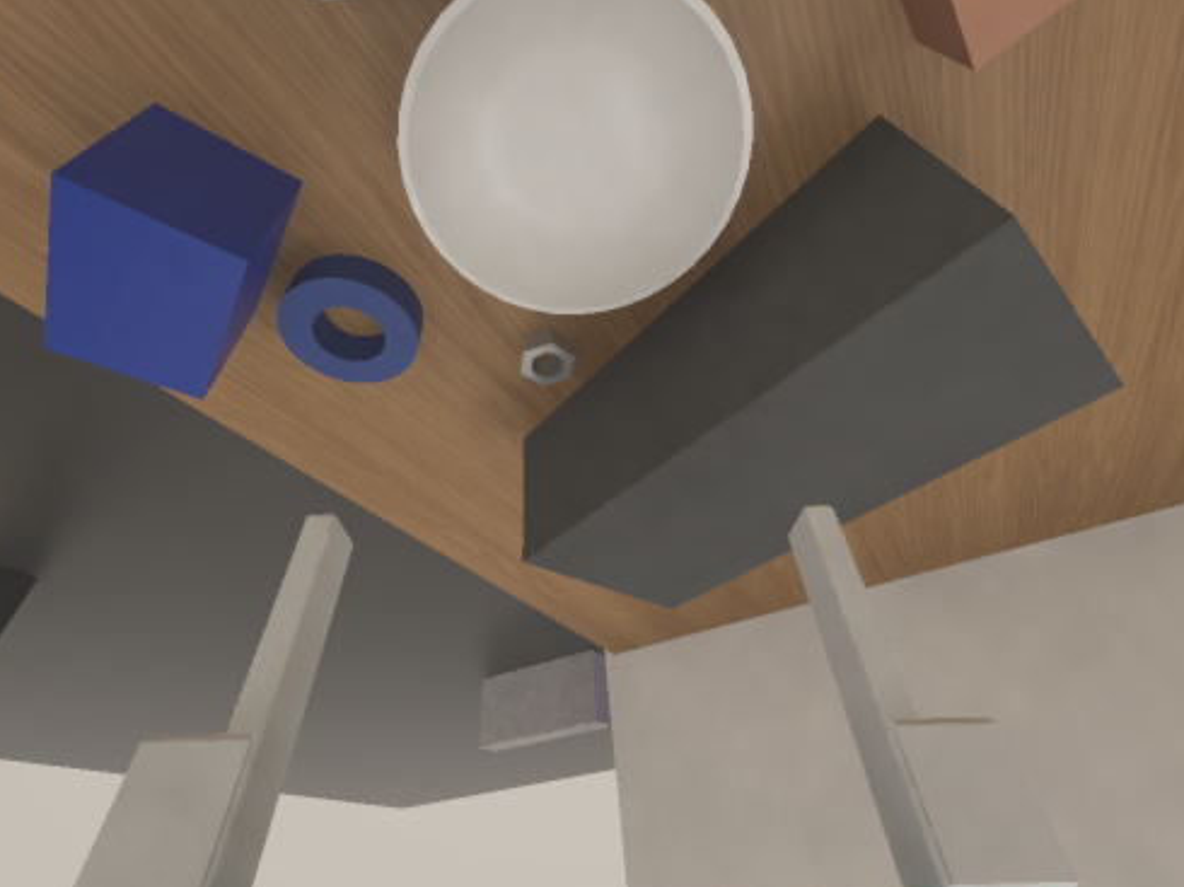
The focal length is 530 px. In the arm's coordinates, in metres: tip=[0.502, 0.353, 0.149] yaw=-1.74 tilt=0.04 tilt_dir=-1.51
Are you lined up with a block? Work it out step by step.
Block: pixel (160, 250)
Spot straight below the gripper: (550, 190)
Gap right in the image ≈ -0.122 m
Gap up in the image ≈ 0.010 m, ignoring height (the point only appears below the landing spot because of the viewpoint)
Image right, in the arm's axes = (cos(yaw), sin(yaw)) = (cos(-1.74), sin(-1.74)) = (-0.168, -0.986)
Image up, in the arm's axes = (-sin(yaw), cos(yaw)) = (0.986, -0.168)
Move = gap right · image right + gap up · image up = -0.122 · (-0.168, -0.986) + 0.010 · (0.986, -0.168) = (0.030, 0.119) m
New position = tip + move = (0.502, 0.353) + (0.030, 0.119) = (0.532, 0.472) m
Length of the move = √(0.030² + 0.119²) = 0.123 m
Lined up (within 0.02 m)? 0.123 ≥ 0.02, so no
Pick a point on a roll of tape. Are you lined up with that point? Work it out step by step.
Roll of tape: pixel (356, 291)
Spot straight below the gripper: (550, 190)
Gap right in the image ≈ -0.084 m
Gap up in the image ≈ -0.035 m
Image right, in the arm's axes = (cos(yaw), sin(yaw)) = (cos(-1.74), sin(-1.74)) = (-0.168, -0.986)
Image up, in the arm's axes = (-sin(yaw), cos(yaw)) = (0.986, -0.168)
Move = gap right · image right + gap up · image up = -0.084 · (-0.168, -0.986) + (-0.035) · (0.986, -0.168) = (-0.020, 0.089) m
New position = tip + move = (0.502, 0.353) + (-0.020, 0.089) = (0.482, 0.442) m
Length of the move = √((-0.020)² + 0.089²) = 0.091 m
Lined up (within 0.02 m)? 0.091 ≥ 0.02, so no
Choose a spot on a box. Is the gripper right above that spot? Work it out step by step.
Box: pixel (808, 380)
Spot straight below the gripper: (550, 190)
Gap right in the image ≈ 0.089 m
Gap up in the image ≈ -0.035 m
Image right, in the arm's axes = (cos(yaw), sin(yaw)) = (cos(-1.74), sin(-1.74)) = (-0.168, -0.986)
Image up, in the arm's axes = (-sin(yaw), cos(yaw)) = (0.986, -0.168)
Move = gap right · image right + gap up · image up = 0.089 · (-0.168, -0.986) + (-0.035) · (0.986, -0.168) = (-0.049, -0.082) m
New position = tip + move = (0.502, 0.353) + (-0.049, -0.082) = (0.453, 0.271) m
Length of the move = √((-0.049)² + (-0.082)²) = 0.096 m
Lined up (within 0.02 m)? 0.096 ≥ 0.02, so no
